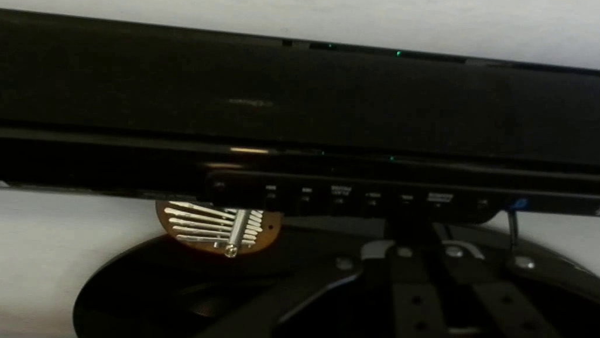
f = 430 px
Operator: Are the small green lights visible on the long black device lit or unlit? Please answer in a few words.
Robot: They are lit.
Operator: How far is the spot at (581, 293) from the spot at (428, 107)? In inches, please. Roughly is fine.
Robot: 4
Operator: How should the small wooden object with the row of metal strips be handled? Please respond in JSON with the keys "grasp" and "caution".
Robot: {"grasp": "Hold it gently by its wooden body.", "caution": "Avoid bending or pulling the metal strips."}
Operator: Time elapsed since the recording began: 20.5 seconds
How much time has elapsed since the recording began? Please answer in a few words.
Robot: 20.5 seconds
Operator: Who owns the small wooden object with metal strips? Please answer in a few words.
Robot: The photo cannot show that.
Operator: Depth to the spot at (263, 328), please. In inches, please. Roughly is fine.
Robot: 4
